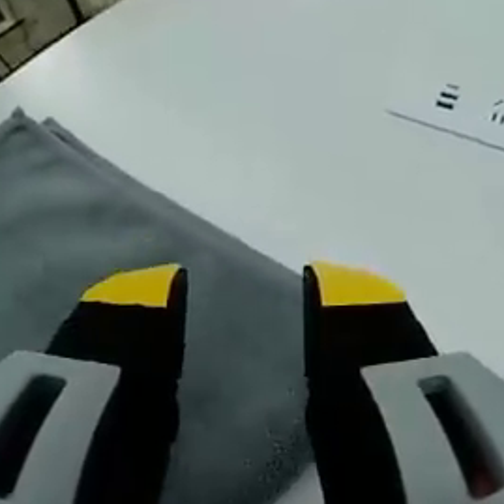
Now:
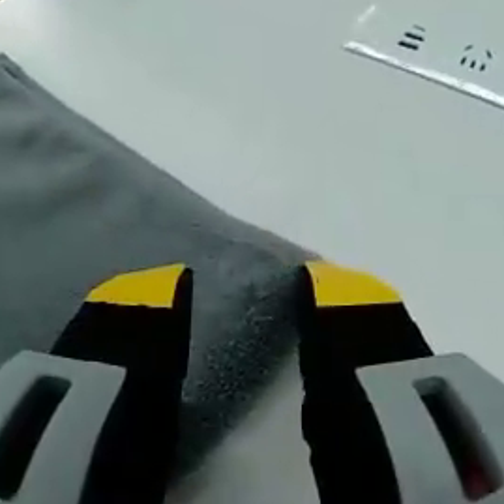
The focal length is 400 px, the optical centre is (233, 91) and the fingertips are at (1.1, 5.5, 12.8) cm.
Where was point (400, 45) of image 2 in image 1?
[437, 106]
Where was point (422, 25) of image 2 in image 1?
[454, 83]
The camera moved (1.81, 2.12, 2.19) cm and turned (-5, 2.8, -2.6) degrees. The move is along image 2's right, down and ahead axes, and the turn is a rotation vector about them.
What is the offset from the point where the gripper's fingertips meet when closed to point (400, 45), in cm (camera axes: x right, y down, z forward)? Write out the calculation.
Match in image 1: (437, 106)
Lens distortion: too large to triangulate
Depth by eye ≈ 23.3 cm
Right of the camera ≈ 10.4 cm
Down from the camera ≈ -2.9 cm
From the fingertips = (right, down, depth) - fingertips = (10.4, -2.9, 23.3) - (1.1, 5.5, 12.8) = (9.3, -8.4, 10.5) cm
Between the fingers? no
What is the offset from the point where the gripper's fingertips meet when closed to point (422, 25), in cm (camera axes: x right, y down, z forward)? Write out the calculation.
Match in image 1: (454, 83)
Lens distortion: too large to triangulate
Depth by eye ≈ 24.3 cm
Right of the camera ≈ 12.6 cm
Down from the camera ≈ -4.4 cm
From the fingertips = (right, down, depth) - fingertips = (12.6, -4.4, 24.3) - (1.1, 5.5, 12.8) = (11.5, -9.9, 11.5) cm
Between the fingers? no
